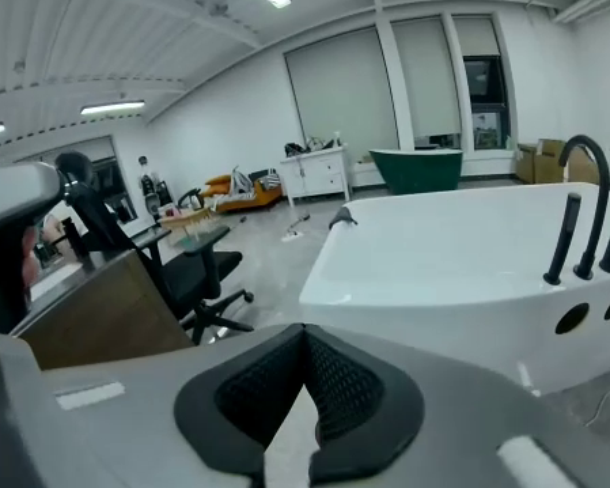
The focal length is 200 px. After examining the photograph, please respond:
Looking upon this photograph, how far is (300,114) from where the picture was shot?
290.8 cm

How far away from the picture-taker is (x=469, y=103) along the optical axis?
1.939 metres

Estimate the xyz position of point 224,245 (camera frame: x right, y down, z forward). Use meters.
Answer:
(-0.960, 0.028, 2.364)

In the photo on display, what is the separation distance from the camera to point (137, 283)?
20.85 inches

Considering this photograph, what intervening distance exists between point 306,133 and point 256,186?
1.212 m

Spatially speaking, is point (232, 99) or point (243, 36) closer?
point (243, 36)

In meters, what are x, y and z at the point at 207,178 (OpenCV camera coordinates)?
(-2.141, -1.384, 4.044)

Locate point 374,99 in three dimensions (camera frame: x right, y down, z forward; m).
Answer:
(1.029, -2.088, 2.465)

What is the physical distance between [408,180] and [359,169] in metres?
0.886

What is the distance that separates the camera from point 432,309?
0.355m

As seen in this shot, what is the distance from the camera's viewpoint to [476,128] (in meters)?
2.160

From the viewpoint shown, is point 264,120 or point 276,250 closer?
point 276,250

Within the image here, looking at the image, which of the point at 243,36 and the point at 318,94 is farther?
the point at 318,94

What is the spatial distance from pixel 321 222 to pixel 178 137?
3.939 meters

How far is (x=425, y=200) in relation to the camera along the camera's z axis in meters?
0.847

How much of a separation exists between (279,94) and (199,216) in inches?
90.65

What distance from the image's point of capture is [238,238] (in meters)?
2.451

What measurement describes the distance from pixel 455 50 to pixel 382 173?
81.78 inches

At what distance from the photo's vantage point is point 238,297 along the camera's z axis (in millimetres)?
1299

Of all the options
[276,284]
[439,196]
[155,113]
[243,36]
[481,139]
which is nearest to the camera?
[439,196]

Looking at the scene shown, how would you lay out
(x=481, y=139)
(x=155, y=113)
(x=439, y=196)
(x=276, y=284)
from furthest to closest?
1. (x=155, y=113)
2. (x=481, y=139)
3. (x=276, y=284)
4. (x=439, y=196)

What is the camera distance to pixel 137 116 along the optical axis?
11.080 feet

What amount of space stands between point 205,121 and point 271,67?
1.710 meters
